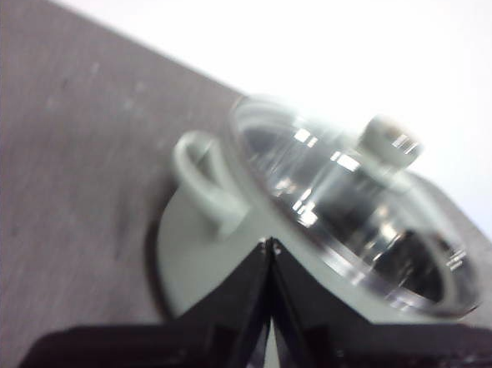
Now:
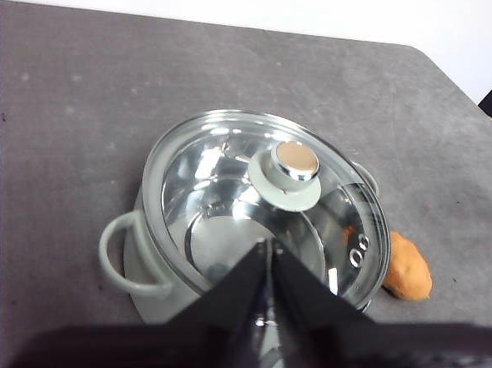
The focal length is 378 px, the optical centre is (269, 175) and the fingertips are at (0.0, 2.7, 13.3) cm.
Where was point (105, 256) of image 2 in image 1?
[181, 159]
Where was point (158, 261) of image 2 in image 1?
[238, 178]
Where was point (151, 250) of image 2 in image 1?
[230, 168]
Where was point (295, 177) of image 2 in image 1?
[397, 146]
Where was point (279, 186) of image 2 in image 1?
[379, 153]
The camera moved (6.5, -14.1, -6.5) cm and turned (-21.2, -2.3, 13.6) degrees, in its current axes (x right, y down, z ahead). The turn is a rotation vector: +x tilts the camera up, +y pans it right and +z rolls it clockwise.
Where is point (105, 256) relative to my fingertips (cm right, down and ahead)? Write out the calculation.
Match in image 1: (181, 159)
Lens distortion: small
Without the rotation = (181, 159) rotated by (21.2, 2.3, -13.6) degrees = (172, 34)
Shift in y = 34 - 256 = -222 px
Pixels from centre = 34 - 175 = -141 px
Depth = (focal length * move down - pixels from centre * move ahead) / shift = (378 * (-14.1) - (-141) * (-6.5)) / (-222) = (-5329.8 - 916.5) / (-222) = -6246.3 / (-222) = 28.1 cm
Right of the camera = (x - centre x) * depth / focal length = (105 - 269) * 28.1 / 378 = -12.2 cm
Down from the camera = (y - centre y) * depth / focal length = (256 - 175) * 28.1 / 378 = 6.0 cm
From the fingertips = (right, down, depth) - fingertips = (-12.2, 6.0, 28.1) - (0.0, 2.7, 13.3) = (-12.2, 3.3, 14.8) cm
If I closed now, would that point be between the fingertips? no
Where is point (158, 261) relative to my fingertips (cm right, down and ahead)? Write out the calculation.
Match in image 1: (238, 178)
Lens distortion: small
Without the rotation = (238, 178) rotated by (21.2, 2.3, -13.6) degrees = (236, 40)
Shift in y = 40 - 261 = -221 px
Pixels from centre = 40 - 175 = -135 px
Depth = (focal length * move down - pixels from centre * move ahead) / shift = (378 * (-14.1) - (-135) * (-6.5)) / (-221) = (-5329.8 - 877.5) / (-221) = -6207.3 / (-221) = 28.1 cm
Right of the camera = (x - centre x) * depth / focal length = (158 - 269) * 28.1 / 378 = -8.3 cm
Down from the camera = (y - centre y) * depth / focal length = (261 - 175) * 28.1 / 378 = 6.4 cm
From the fingertips = (right, down, depth) - fingertips = (-8.3, 6.4, 28.1) - (0.0, 2.7, 13.3) = (-8.3, 3.7, 14.8) cm
If I closed now, would that point be between the fingertips? no
